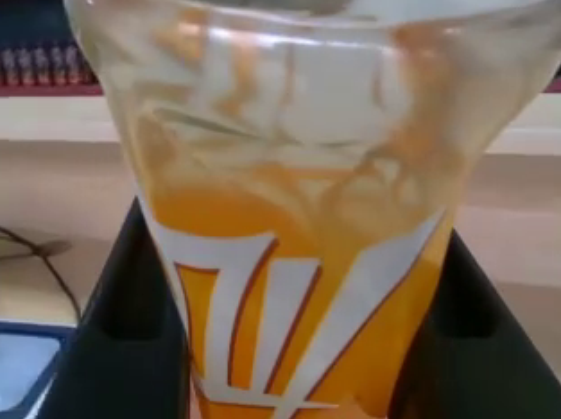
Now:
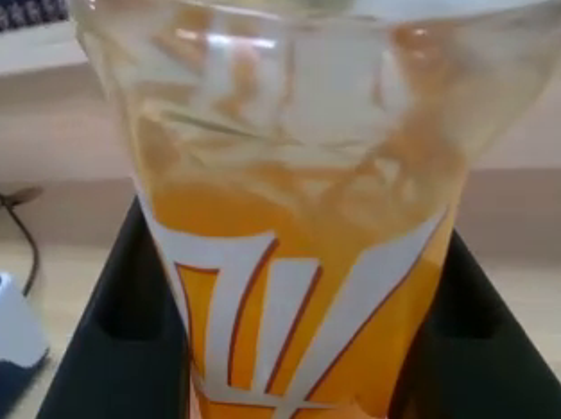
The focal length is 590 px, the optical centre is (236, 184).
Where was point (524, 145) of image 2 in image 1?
[524, 264]
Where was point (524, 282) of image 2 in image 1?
hidden
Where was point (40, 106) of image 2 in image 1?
[84, 167]
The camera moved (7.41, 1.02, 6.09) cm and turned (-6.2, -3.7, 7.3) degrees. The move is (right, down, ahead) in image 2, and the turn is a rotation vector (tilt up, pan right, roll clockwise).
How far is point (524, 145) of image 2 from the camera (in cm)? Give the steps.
In image 1: (524, 264)
Lens distortion: small
Without the rotation = (524, 264) rotated by (6.2, 3.7, -7.3) degrees = (575, 161)
Disparity in x = 575 - 524 = 51 px
Pixels from centre = 575 - 236 = 339 px
Depth = (focal length * move right - pixels from centre * move ahead) / disparity = (590 * 7.41 - 339 * 6.09) / 51 = (4371.9 - 2064.51) / 51 = 2307.39 / 51 = 45.2 cm
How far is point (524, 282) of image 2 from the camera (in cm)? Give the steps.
In image 1: hidden, so can't triangulate
Depth by eye: about 34.8 cm
